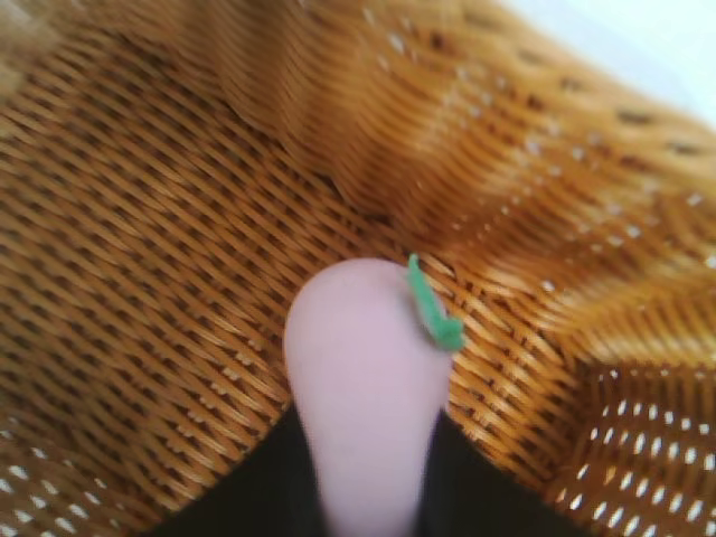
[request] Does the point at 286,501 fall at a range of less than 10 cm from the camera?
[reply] yes
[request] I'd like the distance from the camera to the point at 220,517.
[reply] approximately 6.6 cm
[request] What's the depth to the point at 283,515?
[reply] approximately 6.7 cm
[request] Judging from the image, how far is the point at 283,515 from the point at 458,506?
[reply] approximately 2.1 cm
